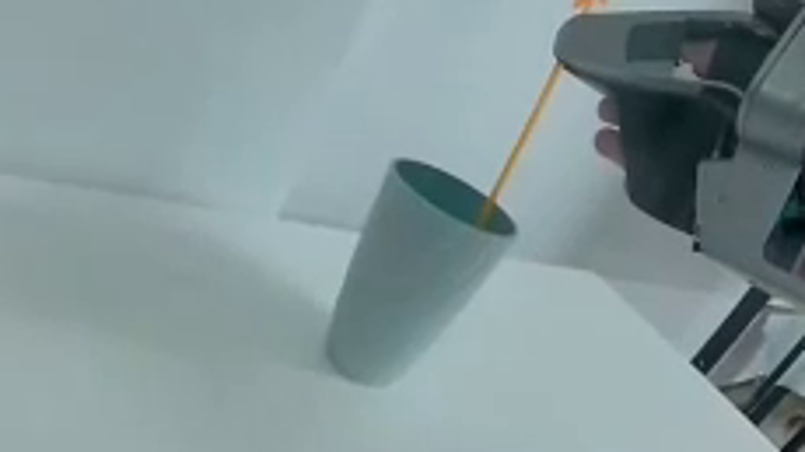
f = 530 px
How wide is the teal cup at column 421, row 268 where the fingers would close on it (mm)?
approx. 67 mm
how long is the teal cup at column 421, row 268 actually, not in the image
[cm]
approx. 13.2 cm
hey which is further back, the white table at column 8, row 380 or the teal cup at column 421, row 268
the teal cup
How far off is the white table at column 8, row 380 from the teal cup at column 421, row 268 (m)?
approx. 0.201 m
